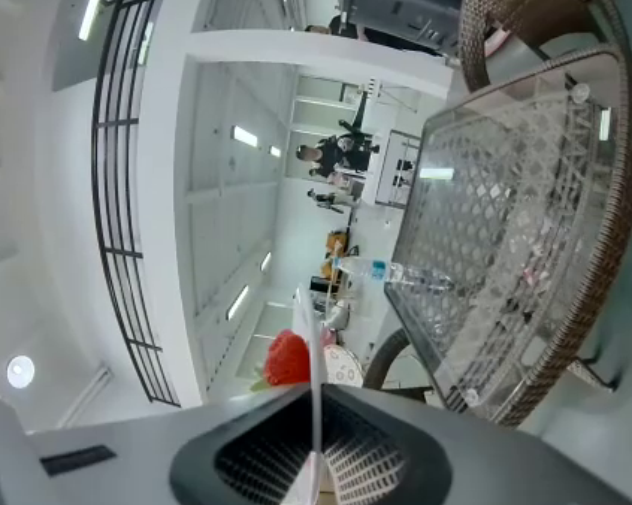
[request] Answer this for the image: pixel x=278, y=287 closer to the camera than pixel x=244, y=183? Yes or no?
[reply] No
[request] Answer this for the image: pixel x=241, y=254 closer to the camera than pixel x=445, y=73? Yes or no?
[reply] No
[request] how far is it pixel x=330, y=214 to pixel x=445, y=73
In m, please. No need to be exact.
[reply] About 4.6m.
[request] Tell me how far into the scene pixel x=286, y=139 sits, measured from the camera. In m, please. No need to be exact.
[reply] About 5.5m.
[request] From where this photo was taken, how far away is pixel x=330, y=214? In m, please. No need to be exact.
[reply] It's roughly 6.0m from the lens.
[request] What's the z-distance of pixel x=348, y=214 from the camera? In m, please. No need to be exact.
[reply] Roughly 6.0m.
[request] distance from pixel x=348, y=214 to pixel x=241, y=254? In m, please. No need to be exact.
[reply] roughly 3.0m
